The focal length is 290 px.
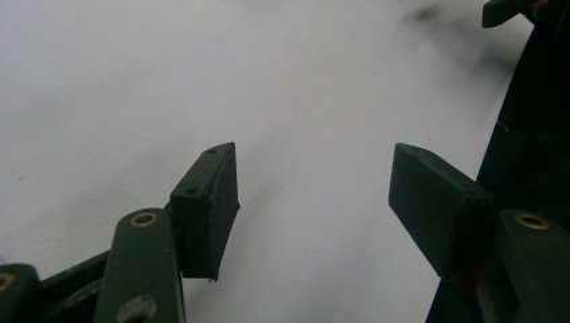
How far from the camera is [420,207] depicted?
88mm

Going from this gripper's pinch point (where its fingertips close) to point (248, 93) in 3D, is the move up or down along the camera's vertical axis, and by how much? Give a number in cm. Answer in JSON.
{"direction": "up", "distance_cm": 4.9}

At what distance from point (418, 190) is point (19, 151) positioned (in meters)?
0.161

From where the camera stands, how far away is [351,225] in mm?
167

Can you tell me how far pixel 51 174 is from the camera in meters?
0.126

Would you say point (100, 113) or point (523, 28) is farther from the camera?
point (523, 28)

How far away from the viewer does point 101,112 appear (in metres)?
0.146

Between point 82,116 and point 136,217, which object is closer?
point 136,217

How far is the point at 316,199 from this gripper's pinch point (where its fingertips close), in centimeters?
5.7

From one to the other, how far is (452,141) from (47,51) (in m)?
0.275

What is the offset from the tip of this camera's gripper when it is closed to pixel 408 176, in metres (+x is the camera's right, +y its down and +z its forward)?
(0.030, -0.001, -0.018)

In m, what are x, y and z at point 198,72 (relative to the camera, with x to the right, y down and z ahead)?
(-0.052, -0.054, 0.177)

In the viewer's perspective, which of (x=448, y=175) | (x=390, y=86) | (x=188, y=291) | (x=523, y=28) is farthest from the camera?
(x=523, y=28)

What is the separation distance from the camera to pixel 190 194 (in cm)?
7.4

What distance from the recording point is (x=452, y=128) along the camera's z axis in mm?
242

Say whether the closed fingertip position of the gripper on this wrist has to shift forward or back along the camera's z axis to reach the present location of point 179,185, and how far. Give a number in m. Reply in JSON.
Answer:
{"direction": "back", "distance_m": 0.036}

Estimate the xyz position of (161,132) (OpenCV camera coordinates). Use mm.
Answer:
(-64, -15, 152)

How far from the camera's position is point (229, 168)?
96 mm

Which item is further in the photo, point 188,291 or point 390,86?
point 390,86

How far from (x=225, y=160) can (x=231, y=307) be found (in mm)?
74

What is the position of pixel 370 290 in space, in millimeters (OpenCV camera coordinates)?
(46, 68, 153)

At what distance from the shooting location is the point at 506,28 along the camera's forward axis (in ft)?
1.242

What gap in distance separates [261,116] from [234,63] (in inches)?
1.66

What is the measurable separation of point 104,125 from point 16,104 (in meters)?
0.037

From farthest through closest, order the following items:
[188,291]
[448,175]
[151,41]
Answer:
[151,41] > [188,291] > [448,175]

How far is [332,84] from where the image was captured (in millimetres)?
215

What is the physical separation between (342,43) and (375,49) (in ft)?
0.118
